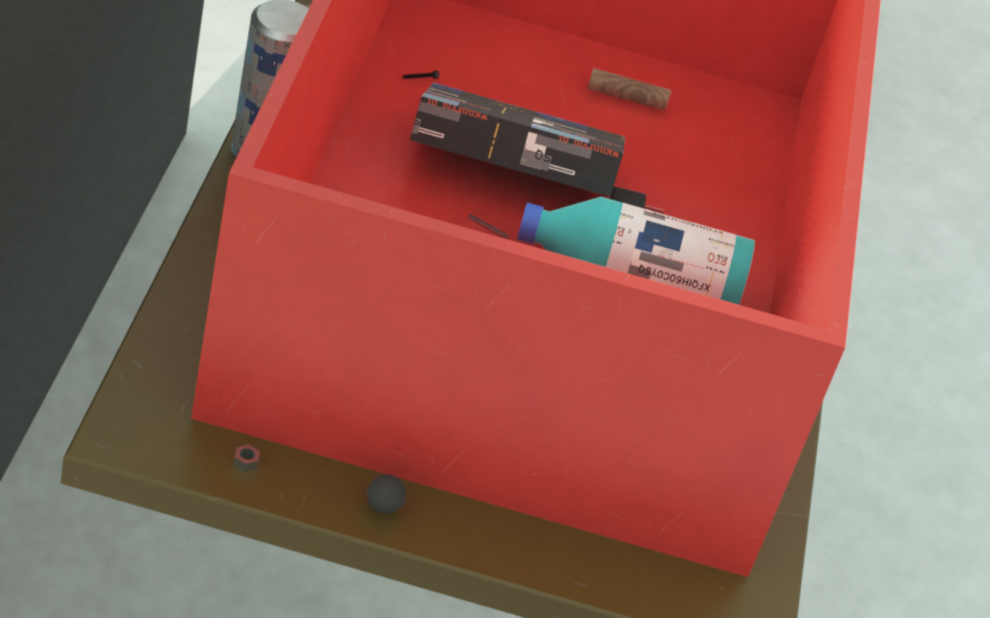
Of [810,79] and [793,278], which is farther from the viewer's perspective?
[810,79]

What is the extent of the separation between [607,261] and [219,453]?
34.4cm

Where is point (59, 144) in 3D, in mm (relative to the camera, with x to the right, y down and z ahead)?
(-428, -162, 2133)

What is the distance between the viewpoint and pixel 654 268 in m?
1.638

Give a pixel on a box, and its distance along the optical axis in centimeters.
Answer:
[518, 138], 170.6 centimeters

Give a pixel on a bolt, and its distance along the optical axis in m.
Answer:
(432, 74), 1.846 m

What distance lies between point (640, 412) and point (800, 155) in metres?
0.466

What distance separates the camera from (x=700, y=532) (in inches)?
58.13

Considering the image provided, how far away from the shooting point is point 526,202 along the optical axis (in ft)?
5.739

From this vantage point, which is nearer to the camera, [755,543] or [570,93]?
[755,543]

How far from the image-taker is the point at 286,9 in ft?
5.417

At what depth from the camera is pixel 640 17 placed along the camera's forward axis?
1917 millimetres

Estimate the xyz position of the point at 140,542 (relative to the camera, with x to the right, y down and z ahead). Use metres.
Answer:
(-0.372, 0.246, 2.276)

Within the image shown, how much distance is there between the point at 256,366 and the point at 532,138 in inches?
14.05

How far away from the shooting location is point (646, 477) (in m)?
1.453

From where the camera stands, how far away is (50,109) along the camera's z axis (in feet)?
6.747

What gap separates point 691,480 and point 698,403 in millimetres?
69

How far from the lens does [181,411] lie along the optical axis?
4.931 ft

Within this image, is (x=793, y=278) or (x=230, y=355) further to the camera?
(x=793, y=278)
